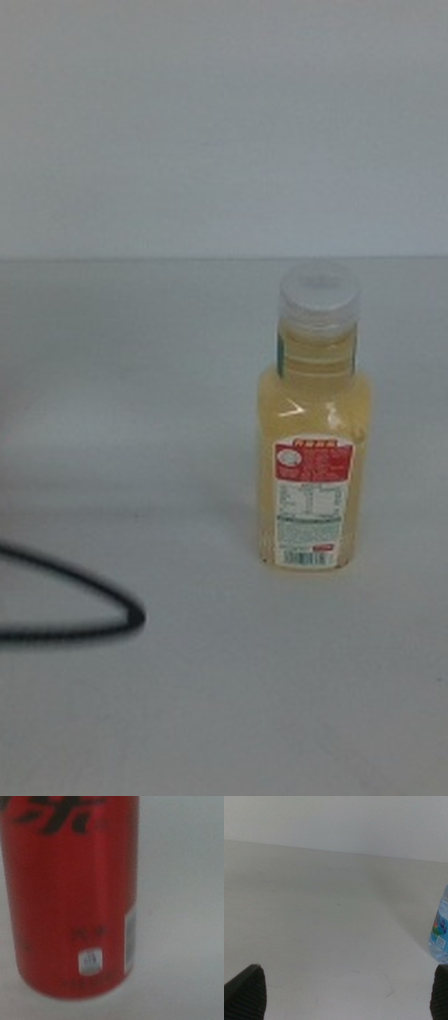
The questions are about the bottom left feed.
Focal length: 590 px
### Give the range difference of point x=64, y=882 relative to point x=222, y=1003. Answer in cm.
My estimate is -5.0 cm.

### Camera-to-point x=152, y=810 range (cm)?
Roughly 44.3 cm from the viewpoint.

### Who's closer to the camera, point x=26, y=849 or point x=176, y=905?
Point x=26, y=849 is closest.

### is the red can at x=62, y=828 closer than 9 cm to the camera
nope

